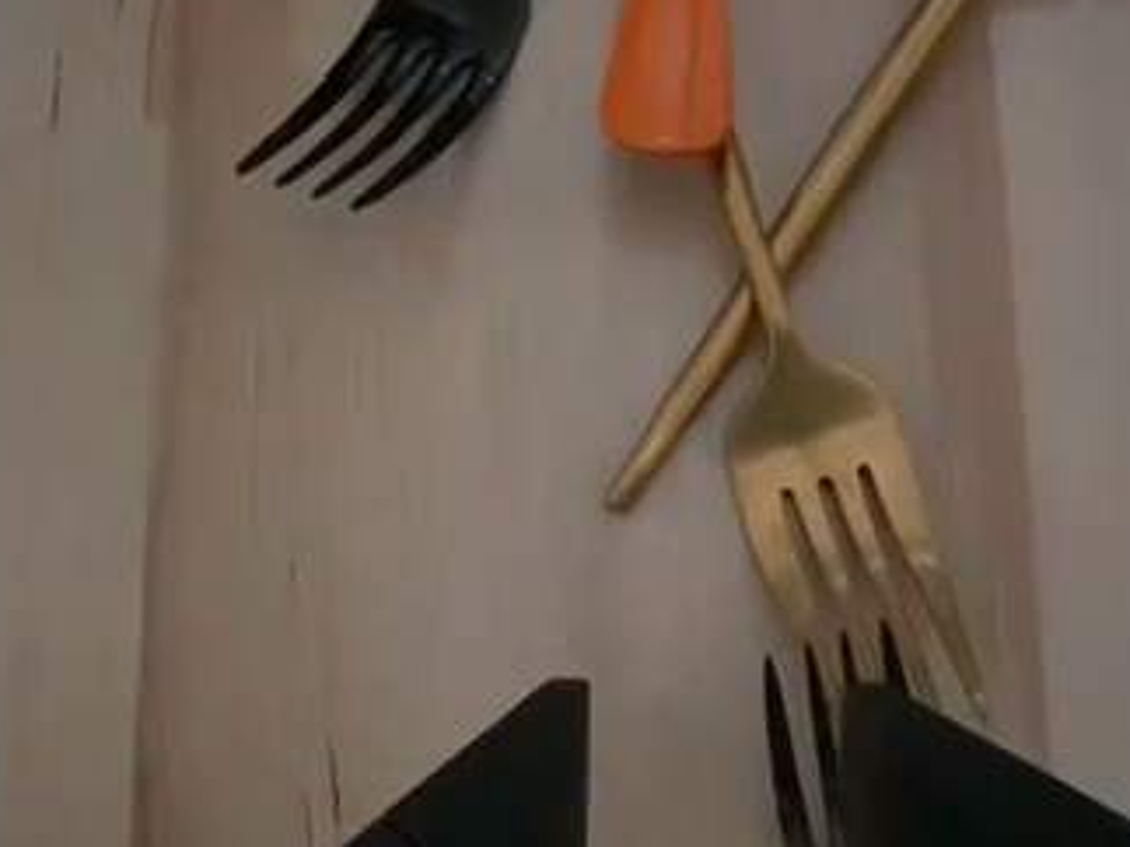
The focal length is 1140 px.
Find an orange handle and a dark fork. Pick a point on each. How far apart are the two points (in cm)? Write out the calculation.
Orange handle: at (666, 103), depth ≈ 16.9 cm
Dark fork: at (425, 64), depth ≈ 18.7 cm
Gap in the image plane ≈ 4.2 cm
Depth gap = 18.7 − 16.9 = 1.8 cm
Total distance = √(gap in the image plane² + depth gap²) = √(4.2² + 1.8²) = 4.6 cm
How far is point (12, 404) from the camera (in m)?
0.18
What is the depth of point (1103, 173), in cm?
18.3
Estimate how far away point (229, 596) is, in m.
0.18
